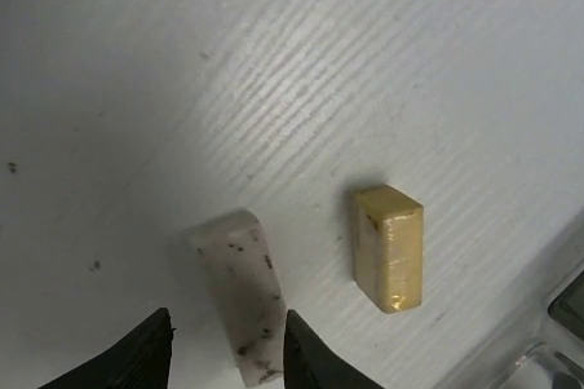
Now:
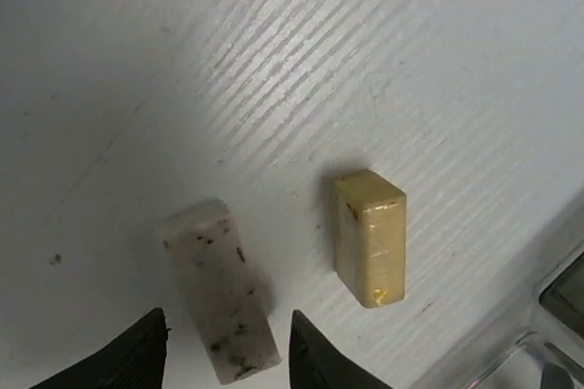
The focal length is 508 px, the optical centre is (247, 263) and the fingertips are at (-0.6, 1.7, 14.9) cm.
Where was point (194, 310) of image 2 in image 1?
[224, 315]
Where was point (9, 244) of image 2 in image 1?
[53, 251]
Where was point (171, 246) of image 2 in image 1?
[204, 253]
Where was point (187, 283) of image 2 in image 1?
[219, 289]
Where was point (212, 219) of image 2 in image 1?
[242, 228]
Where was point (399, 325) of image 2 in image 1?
[415, 333]
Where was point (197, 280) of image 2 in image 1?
[227, 286]
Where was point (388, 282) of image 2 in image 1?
[406, 288]
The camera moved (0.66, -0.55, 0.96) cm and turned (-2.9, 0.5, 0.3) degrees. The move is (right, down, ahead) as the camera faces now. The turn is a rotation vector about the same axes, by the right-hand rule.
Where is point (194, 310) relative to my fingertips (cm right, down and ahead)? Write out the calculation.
In image 1: (224, 315)
Lens distortion: small
With the camera's turn undone = (224, 315) rotated by (2.9, -0.5, -0.3) degrees = (220, 289)
Shift in x = 220 - 194 = 26 px
Pixels from centre = 220 - 247 = -27 px
Depth = (focal length · move right - pixels from centre · move ahead) / shift = (508 · 0.66 - (-27) · 0.96) / 26 = (335.28 - (-25.92)) / 26 = 361.2 / 26 = 13.9 cm
Right of the camera = (x - centre x) · depth / focal length = (194 - 247) · 13.9 / 508 = -1.5 cm
Down from the camera = (y - centre y) · depth / focal length = (310 - 263) · 13.9 / 508 = 1.3 cm
Offset = (right, down, depth) - fingertips = (-1.5, 1.3, 13.9) - (-0.6, 1.7, 14.9) = (-0.9, -0.4, -1.0) cm
Between the fingers? maybe
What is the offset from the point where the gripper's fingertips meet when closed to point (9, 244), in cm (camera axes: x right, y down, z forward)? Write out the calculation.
In image 1: (53, 251)
Lens distortion: small
With the camera's turn undone = (53, 251) rotated by (2.9, -0.5, -0.3) degrees = (47, 226)
Shift in x = 47 - 9 = 38 px
Pixels from centre = 47 - 247 = -200 px
Depth = (focal length · move right - pixels from centre · move ahead) / shift = (508 · 0.66 - (-200) · 0.96) / 38 = (335.28 - (-192)) / 38 = 527.28 / 38 = 13.9 cm
Right of the camera = (x - centre x) · depth / focal length = (9 - 247) · 13.9 / 508 = -6.5 cm
Down from the camera = (y - centre y) · depth / focal length = (244 - 263) · 13.9 / 508 = -0.5 cm
Offset = (right, down, depth) - fingertips = (-6.5, -0.5, 13.9) - (-0.6, 1.7, 14.9) = (-5.9, -2.2, -1.0) cm
Between the fingers? no
